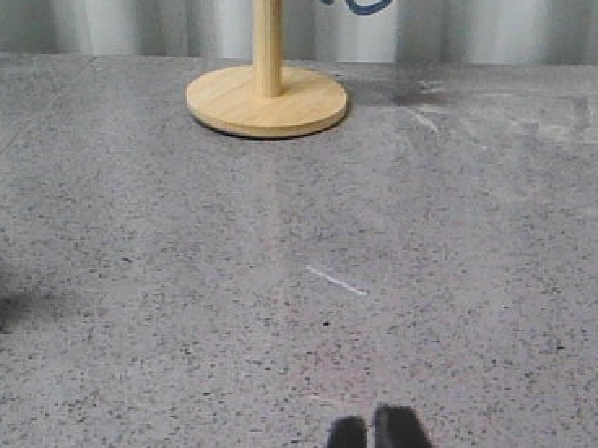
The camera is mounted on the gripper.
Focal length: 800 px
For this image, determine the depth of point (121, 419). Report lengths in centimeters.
33.8 cm.
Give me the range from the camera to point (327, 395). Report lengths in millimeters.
347 mm.
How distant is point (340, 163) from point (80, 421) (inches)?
11.0 in.
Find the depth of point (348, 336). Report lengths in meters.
0.384 m.
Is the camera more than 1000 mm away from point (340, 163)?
No.
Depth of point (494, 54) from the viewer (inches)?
30.2 in.
